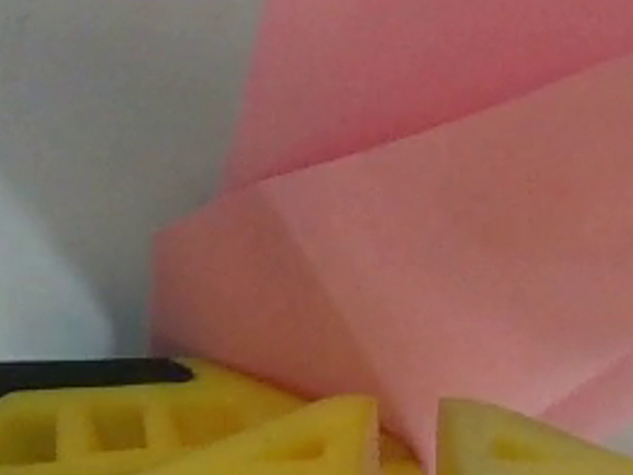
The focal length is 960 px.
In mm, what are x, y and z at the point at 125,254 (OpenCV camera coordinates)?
(-32, 2, 168)

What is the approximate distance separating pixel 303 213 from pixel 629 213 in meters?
0.048

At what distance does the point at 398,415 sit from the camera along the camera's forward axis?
0.139 m

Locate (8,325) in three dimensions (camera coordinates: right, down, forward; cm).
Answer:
(-6.0, 1.7, 19.8)

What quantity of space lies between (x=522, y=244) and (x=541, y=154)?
12mm

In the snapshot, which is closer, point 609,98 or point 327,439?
point 327,439

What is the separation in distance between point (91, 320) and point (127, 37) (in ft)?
0.183

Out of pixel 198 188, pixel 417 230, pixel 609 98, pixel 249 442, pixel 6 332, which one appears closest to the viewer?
pixel 249 442

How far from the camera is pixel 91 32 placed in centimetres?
15.5

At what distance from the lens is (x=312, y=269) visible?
14.0 centimetres

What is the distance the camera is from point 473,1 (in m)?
0.111

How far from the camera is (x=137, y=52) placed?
150mm

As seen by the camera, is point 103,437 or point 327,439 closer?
point 327,439

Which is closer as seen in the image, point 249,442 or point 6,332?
point 249,442

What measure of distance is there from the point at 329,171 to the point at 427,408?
3.5 centimetres

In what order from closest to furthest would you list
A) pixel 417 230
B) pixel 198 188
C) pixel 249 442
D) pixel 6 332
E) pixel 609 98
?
pixel 249 442
pixel 609 98
pixel 417 230
pixel 198 188
pixel 6 332

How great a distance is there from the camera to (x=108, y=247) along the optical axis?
0.559ft

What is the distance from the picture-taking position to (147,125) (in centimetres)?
15.4

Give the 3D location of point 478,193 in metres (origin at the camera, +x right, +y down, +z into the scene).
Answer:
(0.020, -0.006, 0.120)

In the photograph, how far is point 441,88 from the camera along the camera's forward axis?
4.66 inches

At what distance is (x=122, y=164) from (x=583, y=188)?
8.1 cm

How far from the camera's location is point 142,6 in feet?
0.480

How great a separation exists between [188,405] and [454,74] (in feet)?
0.199
